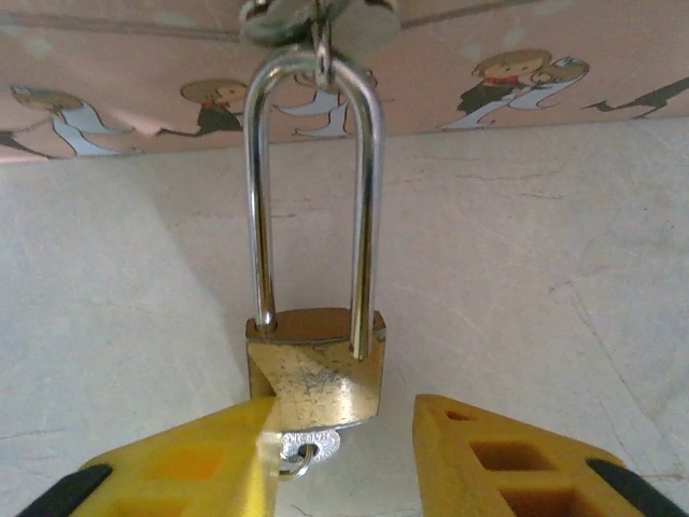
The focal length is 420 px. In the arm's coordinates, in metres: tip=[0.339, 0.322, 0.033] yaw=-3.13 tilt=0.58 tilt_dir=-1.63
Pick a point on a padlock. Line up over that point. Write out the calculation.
Padlock: pixel (314, 381)
Going straight down, the gripper lands at: (346, 419)
Error right in the picture ≈ -0.006 m
Error up in the picture ≈ 0.009 m
Picture right, in the arm's axes = (cos(yaw), sin(yaw)) = (cos(-3.13), sin(-3.13)) = (-1.000, -0.012)
Picture up, in the arm's axes = (-sin(yaw), cos(yaw)) = (0.012, -1.000)
Move = error right · picture right + error up · picture up = -0.006 · (-1.000, -0.012) + 0.009 · (0.012, -1.000) = (0.006, -0.009) m
New position = tip + move = (0.339, 0.322) + (0.006, -0.009) = (0.345, 0.313) m
Distance to move = √(0.006² + (-0.009)²) = 0.011 m
Lined up before the move (within 0.02 m)? 0.011 < 0.02, so yes
